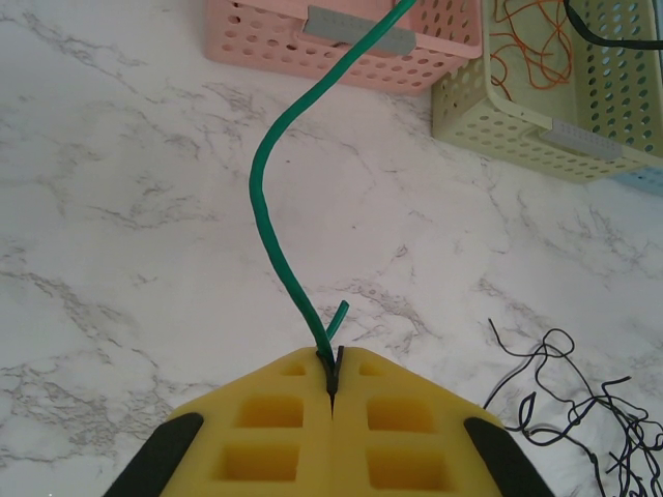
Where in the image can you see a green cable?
[258,178]

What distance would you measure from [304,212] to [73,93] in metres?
0.18

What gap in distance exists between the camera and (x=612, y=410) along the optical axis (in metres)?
0.38

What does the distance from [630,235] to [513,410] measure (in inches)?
10.13

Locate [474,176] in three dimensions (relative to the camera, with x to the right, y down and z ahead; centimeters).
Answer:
(13.8, -6.8, 38.4)

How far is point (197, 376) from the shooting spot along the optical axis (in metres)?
0.26

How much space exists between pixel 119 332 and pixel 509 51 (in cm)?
45.7

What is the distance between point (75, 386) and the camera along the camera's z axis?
0.785ft

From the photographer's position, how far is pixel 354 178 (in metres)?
0.34

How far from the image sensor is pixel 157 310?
0.866 feet

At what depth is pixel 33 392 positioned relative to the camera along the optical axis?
0.23 metres

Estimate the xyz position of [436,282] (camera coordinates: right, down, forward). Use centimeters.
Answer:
(9.1, 2.9, 34.5)

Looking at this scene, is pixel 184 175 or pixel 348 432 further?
pixel 184 175

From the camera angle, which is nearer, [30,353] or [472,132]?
[30,353]

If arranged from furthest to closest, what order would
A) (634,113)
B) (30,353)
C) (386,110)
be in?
(634,113)
(386,110)
(30,353)

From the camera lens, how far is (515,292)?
373 mm

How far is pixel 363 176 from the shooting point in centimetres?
34.0

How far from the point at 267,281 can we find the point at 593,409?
33.2 centimetres
